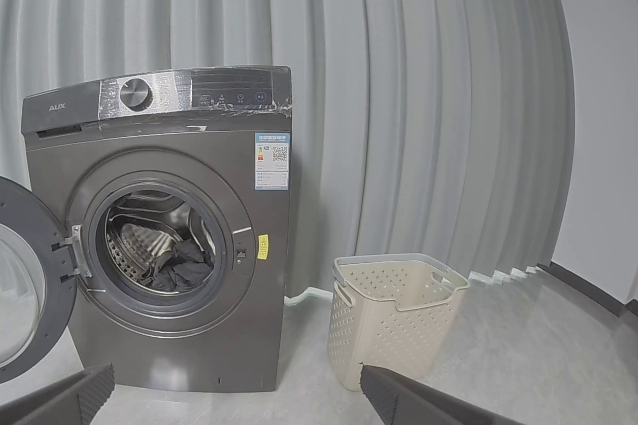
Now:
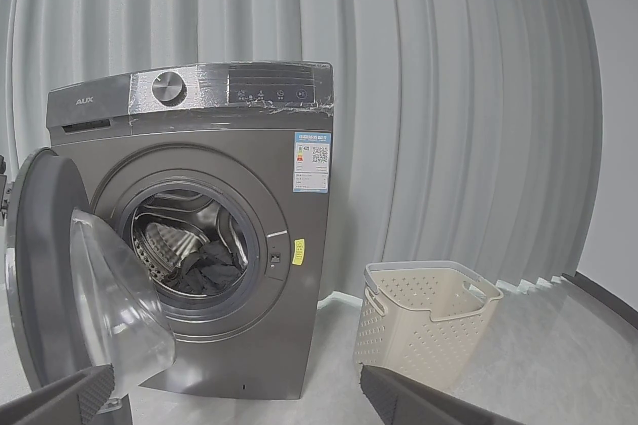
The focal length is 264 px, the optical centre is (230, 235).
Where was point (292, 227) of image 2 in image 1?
[256, 223]
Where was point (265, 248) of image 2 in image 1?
[231, 244]
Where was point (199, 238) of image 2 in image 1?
[173, 238]
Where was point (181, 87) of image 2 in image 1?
[147, 93]
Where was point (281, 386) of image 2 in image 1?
[255, 378]
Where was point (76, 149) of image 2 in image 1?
[49, 154]
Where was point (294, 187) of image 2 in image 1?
[256, 186]
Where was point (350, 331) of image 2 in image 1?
[324, 325]
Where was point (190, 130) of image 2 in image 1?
[156, 133]
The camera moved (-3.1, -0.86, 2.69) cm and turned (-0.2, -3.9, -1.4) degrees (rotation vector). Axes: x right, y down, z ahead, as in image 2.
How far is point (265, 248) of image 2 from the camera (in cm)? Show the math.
Match in image 1: (231, 244)
Lens distortion: small
Without the rotation = (231, 244) rotated by (0.2, 3.9, 1.4) degrees = (249, 243)
Shift in x = 249 - 265 = -16 px
Pixels from centre = 249 - 230 = 19 px
Depth = (focal length * move right - pixels from centre * move ahead) / shift = (264 * (-3.1) - 19 * 2.69) / (-16) = (-818.4 - 51.11) / (-16) = -869.51 / (-16) = 54.3 cm
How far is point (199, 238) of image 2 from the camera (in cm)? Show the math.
Match in image 1: (173, 238)
Lens distortion: small
Without the rotation = (173, 238) rotated by (0.2, 3.9, 1.4) degrees = (192, 236)
Shift in x = 192 - 199 = -7 px, too small to triangulate
Depth ~ 83.5 cm
